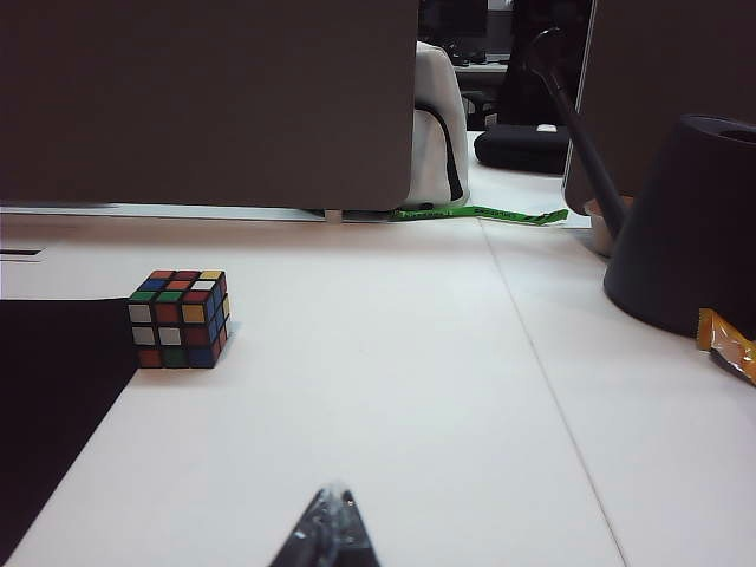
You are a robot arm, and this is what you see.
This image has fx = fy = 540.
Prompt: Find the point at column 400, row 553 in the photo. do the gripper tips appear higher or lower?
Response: higher

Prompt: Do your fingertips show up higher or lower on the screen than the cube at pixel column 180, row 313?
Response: lower

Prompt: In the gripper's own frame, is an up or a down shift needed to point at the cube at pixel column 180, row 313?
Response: down

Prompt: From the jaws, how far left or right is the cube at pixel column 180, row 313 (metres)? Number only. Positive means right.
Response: -0.146

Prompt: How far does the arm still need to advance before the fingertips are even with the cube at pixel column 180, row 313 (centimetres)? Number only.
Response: 25.8

